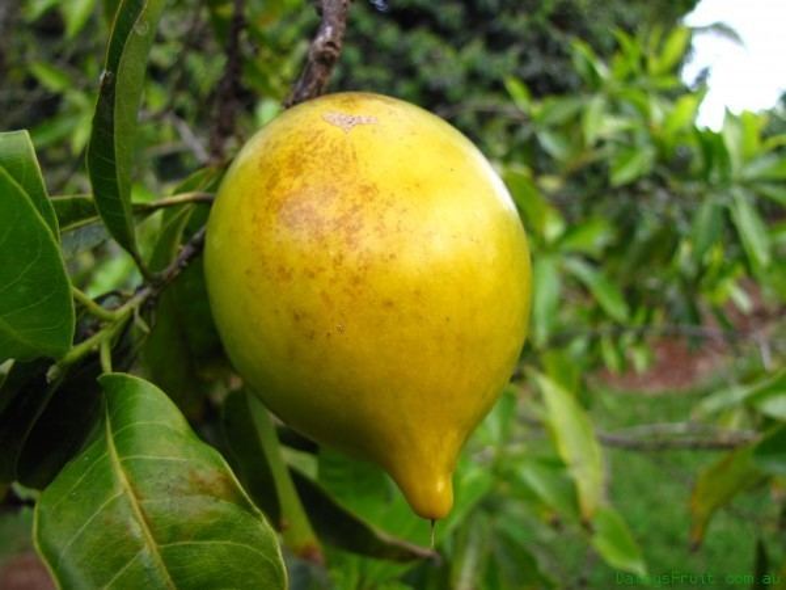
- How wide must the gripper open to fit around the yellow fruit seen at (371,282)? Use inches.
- It measures about 3.0 inches.
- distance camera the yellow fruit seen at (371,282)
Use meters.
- Maybe 0.295 meters.
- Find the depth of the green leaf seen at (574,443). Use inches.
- It's about 23.2 inches away.
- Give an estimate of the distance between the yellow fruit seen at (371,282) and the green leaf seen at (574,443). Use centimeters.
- Roughly 31.6 centimeters in a straight line.
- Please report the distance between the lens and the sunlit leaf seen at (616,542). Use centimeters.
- It's 62.5 centimeters away.
